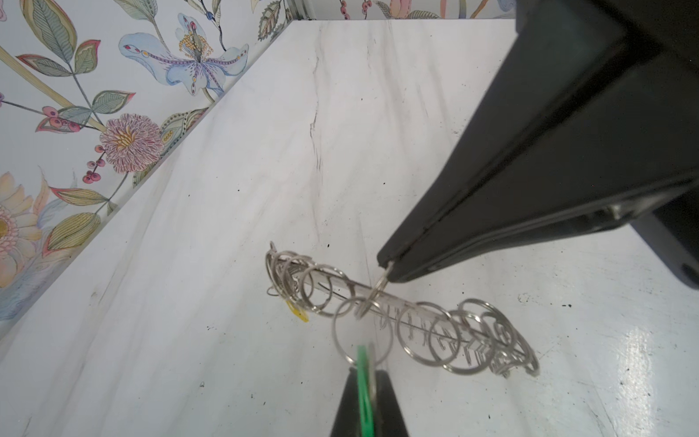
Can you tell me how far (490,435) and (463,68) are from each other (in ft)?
1.41

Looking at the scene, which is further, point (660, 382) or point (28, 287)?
point (28, 287)

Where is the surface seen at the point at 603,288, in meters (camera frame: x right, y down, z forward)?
(0.214, 0.055, 0.235)

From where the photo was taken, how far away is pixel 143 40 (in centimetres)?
47.0

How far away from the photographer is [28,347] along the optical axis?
1.170ft

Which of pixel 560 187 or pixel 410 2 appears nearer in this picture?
pixel 560 187

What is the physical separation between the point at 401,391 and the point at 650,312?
205mm

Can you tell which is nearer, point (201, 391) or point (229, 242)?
point (201, 391)

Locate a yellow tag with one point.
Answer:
[299, 314]

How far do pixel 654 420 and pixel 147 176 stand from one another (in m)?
0.66

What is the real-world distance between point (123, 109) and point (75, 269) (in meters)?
0.22

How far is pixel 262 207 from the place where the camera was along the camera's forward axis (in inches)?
15.05

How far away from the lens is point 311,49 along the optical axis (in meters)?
0.57

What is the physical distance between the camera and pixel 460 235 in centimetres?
7.7

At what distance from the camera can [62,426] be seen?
0.966ft

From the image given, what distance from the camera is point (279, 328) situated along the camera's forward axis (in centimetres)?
29.1

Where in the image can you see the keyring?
[400, 305]

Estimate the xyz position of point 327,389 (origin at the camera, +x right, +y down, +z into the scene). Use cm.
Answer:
(-1.8, 13.5, 25.0)

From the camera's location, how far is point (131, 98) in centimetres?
47.2
